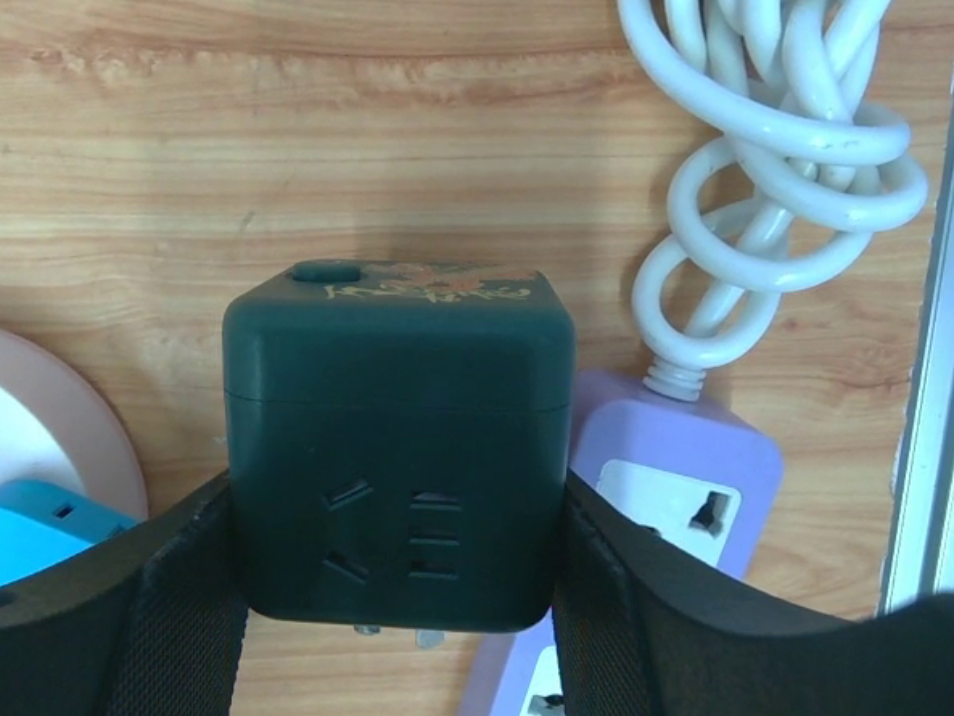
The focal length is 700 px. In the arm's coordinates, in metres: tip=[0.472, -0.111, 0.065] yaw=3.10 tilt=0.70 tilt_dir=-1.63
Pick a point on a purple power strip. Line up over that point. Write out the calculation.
Purple power strip: pixel (665, 451)
Where the gripper would land: (402, 472)
Gap right in the image ≈ 0.060 m
Gap up in the image ≈ 0.002 m
Image right, in the arm's axes = (cos(yaw), sin(yaw)) = (cos(3.10), sin(3.10)) = (-0.999, 0.042)
Image up, in the arm's axes = (-sin(yaw), cos(yaw)) = (-0.042, -0.999)
Move = gap right × image right + gap up × image up = 0.060 × (-0.999, 0.042) + 0.002 × (-0.042, -0.999) = (-0.060, 0.001) m
Goal = tip + move = (0.472, -0.111) + (-0.060, 0.001) = (0.412, -0.110) m
Length of the move = √((-0.060)² + 0.001²) = 0.060 m
Lined up already (within 0.02 m)? 0.060 ≥ 0.02, so no
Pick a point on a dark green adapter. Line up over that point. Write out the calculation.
Dark green adapter: pixel (399, 361)
Where the gripper would land: (402, 472)
Gap right in the image ≈ 0.001 m
Gap up in the image ≈ 0.029 m
Image right, in the arm's axes = (cos(yaw), sin(yaw)) = (cos(3.10), sin(3.10)) = (-0.999, 0.042)
Image up, in the arm's axes = (-sin(yaw), cos(yaw)) = (-0.042, -0.999)
Move = gap right × image right + gap up × image up = 0.001 × (-0.999, 0.042) + 0.029 × (-0.042, -0.999) = (-0.002, -0.029) m
Goal = tip + move = (0.472, -0.111) + (-0.002, -0.029) = (0.470, -0.140) m
Length of the move = √((-0.002)² + (-0.029)²) = 0.029 m
Lined up already (within 0.02 m)? 0.029 ≥ 0.02, so no
